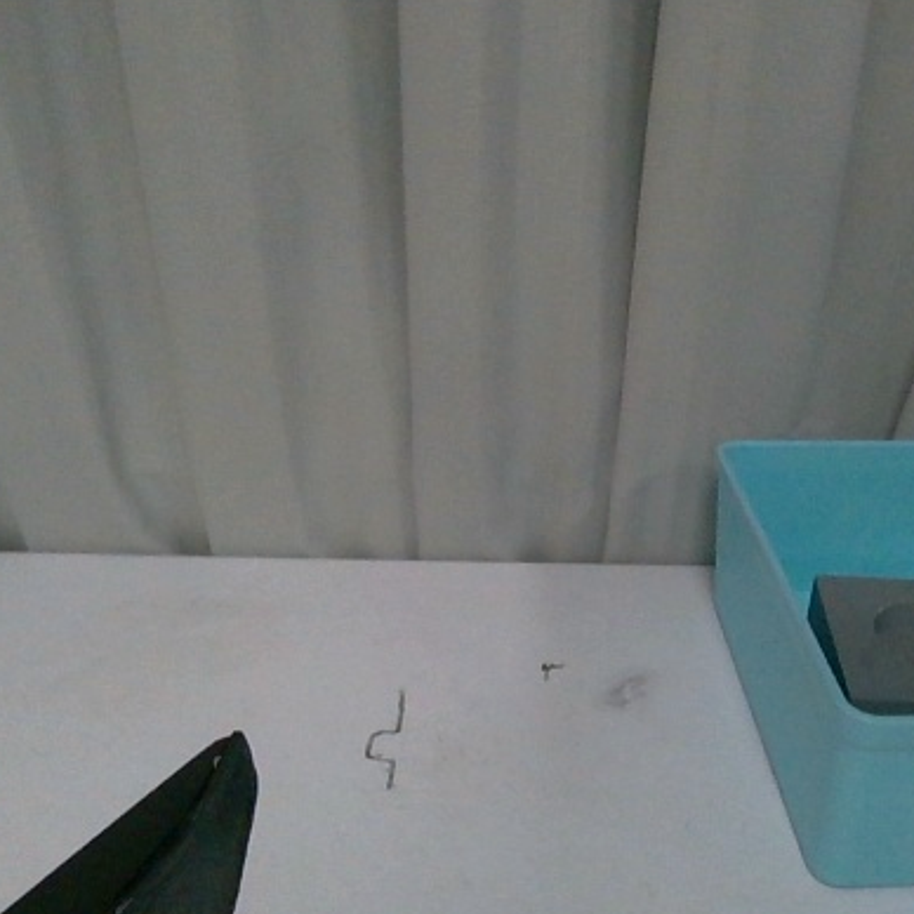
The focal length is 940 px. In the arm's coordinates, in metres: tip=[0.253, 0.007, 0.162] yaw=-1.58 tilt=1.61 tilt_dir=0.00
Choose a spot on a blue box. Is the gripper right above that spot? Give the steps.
Blue box: at (898, 799)
Going straight down, the gripper lands: below the picture
Offset right in the picture ≈ 0.136 m
Offset up in the picture ≈ 0.191 m
Picture right, in the arm's axes = (cos(yaw), sin(yaw)) = (cos(-1.58), sin(-1.58)) = (-0.009, -1.000)
Picture up, in the arm's axes = (-sin(yaw), cos(yaw)) = (1.000, -0.009)
Move = offset right × picture right + offset up × picture up = 0.136 × (-0.009, -1.000) + 0.191 × (1.000, -0.009) = (0.190, -0.138) m
Target = tip + move = (0.253, 0.007) + (0.190, -0.138) = (0.443, -0.131) m
Distance to move = √(0.190² + (-0.138)²) = 0.235 m
Lined up (within 0.02 m)? 0.235 ≥ 0.02, so no
